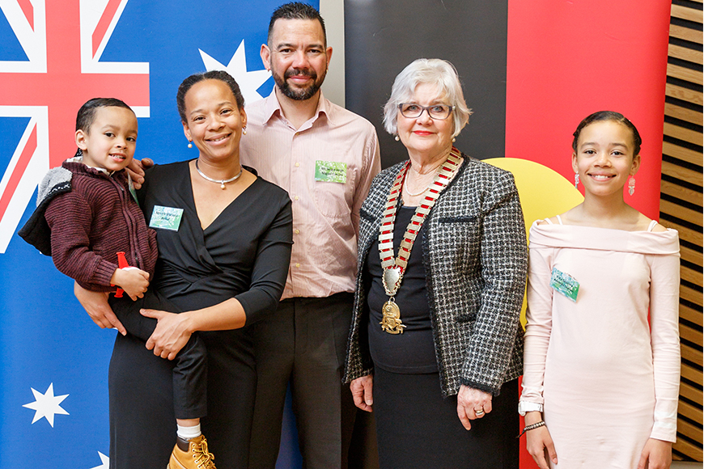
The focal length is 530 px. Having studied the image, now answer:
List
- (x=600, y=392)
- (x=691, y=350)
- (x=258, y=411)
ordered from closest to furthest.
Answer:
(x=600, y=392) < (x=258, y=411) < (x=691, y=350)

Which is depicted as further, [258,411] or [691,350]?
[691,350]

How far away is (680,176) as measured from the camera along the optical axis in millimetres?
3650

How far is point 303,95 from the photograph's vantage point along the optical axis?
222 centimetres

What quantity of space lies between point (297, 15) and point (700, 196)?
9.88 ft

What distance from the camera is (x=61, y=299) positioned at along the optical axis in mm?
2561

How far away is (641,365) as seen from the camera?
1606 millimetres

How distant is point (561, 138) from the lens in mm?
2432

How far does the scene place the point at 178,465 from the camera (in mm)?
1683

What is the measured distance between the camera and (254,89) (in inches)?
102

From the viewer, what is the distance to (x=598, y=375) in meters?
1.62

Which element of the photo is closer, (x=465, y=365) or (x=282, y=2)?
(x=465, y=365)

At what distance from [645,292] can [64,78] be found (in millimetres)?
2573

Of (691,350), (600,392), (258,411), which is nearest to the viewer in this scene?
(600,392)

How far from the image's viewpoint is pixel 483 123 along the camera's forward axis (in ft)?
8.25

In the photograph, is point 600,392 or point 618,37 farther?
point 618,37

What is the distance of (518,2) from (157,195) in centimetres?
179

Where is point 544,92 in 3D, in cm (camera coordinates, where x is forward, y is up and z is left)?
(243, 65, -87)

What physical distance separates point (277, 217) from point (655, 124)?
170 cm

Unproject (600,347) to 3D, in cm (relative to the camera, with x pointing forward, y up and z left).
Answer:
(161, -34, -75)

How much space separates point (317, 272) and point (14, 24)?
184 centimetres

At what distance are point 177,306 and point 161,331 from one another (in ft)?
0.38

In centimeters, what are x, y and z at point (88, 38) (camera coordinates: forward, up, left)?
(251, 92, 124)
